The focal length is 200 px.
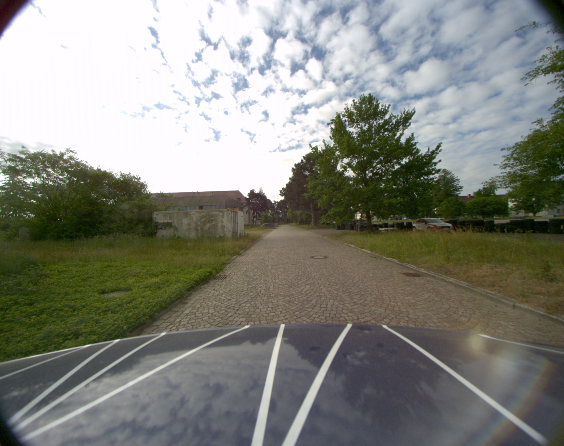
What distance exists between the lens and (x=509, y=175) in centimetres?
732

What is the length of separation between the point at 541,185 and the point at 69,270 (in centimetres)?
1696

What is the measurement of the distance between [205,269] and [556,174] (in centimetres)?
1391

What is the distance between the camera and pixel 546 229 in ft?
46.7

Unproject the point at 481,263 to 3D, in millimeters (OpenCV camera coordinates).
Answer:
(5694, 1090, 5696)

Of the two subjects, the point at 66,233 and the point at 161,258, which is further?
the point at 66,233

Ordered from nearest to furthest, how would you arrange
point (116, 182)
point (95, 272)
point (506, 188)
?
point (95, 272) < point (506, 188) < point (116, 182)

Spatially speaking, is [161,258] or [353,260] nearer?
[161,258]

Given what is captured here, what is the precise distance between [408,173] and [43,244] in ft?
84.0

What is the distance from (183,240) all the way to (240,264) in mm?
7310

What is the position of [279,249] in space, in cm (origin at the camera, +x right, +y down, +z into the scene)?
(-23, 145, 1189)

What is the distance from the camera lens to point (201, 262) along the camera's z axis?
24.0 feet

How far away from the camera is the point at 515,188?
729 cm

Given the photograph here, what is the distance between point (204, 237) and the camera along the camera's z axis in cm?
1501

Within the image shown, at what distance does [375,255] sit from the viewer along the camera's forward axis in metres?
8.66

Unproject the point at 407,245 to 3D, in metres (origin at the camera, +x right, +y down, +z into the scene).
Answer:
(5.27, 0.88, 8.41)

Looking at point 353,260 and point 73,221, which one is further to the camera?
point 73,221

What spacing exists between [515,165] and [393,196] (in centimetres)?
629

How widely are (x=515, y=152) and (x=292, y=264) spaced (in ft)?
29.8

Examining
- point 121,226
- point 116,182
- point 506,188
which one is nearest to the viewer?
point 506,188

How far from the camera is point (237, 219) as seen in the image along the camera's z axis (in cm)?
1737

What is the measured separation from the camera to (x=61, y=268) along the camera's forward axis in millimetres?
6624

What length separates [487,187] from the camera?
8316 mm
